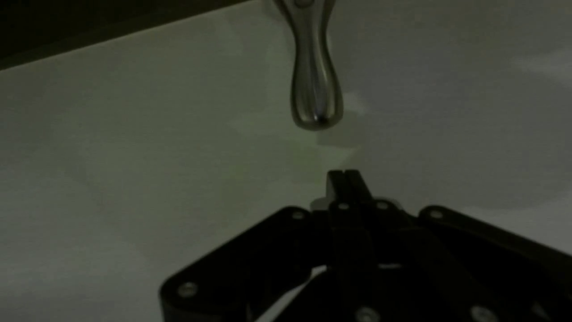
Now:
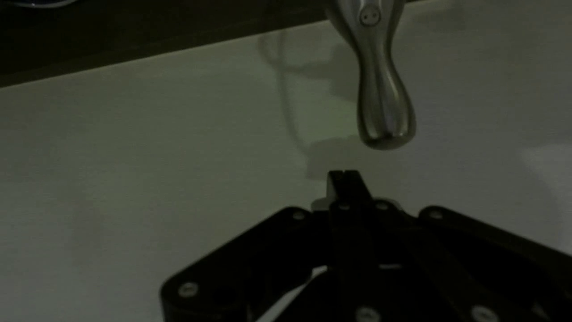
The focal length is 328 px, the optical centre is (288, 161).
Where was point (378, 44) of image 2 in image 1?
[312, 25]
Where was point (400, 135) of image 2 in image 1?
[328, 117]
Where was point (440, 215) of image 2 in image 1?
on the gripper
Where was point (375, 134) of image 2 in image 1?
[305, 116]
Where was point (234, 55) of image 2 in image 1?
[204, 30]
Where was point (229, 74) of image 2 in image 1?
[200, 50]
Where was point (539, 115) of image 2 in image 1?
[503, 78]
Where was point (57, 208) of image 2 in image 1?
[56, 185]
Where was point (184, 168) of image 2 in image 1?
[166, 144]
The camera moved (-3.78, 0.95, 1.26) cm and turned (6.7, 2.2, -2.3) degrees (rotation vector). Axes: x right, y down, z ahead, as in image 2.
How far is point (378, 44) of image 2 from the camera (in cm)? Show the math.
Match in image 1: (312, 25)
Lens distortion: small
Without the rotation = (312, 25) rotated by (-6.7, -2.2, 2.3) degrees = (303, 69)
Disparity in x = 303 - 378 = -75 px
Pixels from centre = 303 - 288 = 15 px
Depth = (focal length × move right - pixels from centre × move ahead) / disparity = (328 × (-3.78) - 15 × 1.26) / (-75) = (-1239.84 - 18.9) / (-75) = -1258.74 / (-75) = 16.8 cm
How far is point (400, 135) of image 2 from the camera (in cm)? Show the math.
Match in image 1: (328, 117)
Lens distortion: small
Without the rotation = (328, 117) rotated by (-6.7, -2.2, 2.3) degrees = (316, 157)
Disparity in x = 316 - 400 = -84 px
Pixels from centre = 316 - 288 = 28 px
Depth = (focal length × move right - pixels from centre × move ahead) / disparity = (328 × (-3.78) - 28 × 1.26) / (-84) = (-1239.84 - 35.28) / (-84) = -1275.12 / (-84) = 15.2 cm
